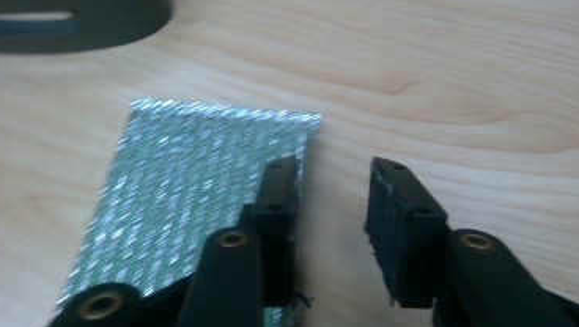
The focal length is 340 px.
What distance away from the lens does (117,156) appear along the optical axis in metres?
0.156

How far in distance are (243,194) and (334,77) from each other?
8.5 centimetres

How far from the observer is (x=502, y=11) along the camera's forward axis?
204 mm

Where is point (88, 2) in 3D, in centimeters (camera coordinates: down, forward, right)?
(-8.2, 17.7, -10.1)

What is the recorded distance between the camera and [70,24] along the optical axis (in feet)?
0.613

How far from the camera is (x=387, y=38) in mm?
198

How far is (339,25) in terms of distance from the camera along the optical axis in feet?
0.668

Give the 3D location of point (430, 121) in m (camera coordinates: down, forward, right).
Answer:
(-0.021, 0.171, 0.071)

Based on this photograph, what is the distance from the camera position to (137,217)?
5.63 inches

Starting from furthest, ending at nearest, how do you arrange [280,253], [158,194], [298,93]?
[298,93]
[158,194]
[280,253]

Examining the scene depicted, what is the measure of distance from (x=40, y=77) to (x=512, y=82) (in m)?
0.260

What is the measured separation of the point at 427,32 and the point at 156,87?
0.157 m

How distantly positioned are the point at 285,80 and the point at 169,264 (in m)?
0.109

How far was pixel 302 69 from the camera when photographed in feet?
0.623

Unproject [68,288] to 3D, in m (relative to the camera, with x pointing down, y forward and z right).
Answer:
(0.050, 0.137, -0.088)

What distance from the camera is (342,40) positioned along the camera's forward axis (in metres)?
0.198

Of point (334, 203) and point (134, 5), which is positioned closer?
point (334, 203)

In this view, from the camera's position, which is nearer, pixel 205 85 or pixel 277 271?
pixel 277 271

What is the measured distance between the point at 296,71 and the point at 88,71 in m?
0.117

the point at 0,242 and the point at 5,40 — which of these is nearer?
the point at 0,242

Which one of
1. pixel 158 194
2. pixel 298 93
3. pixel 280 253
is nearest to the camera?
pixel 280 253

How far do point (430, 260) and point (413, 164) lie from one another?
0.094 m

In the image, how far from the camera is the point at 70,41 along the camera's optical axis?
0.196 meters
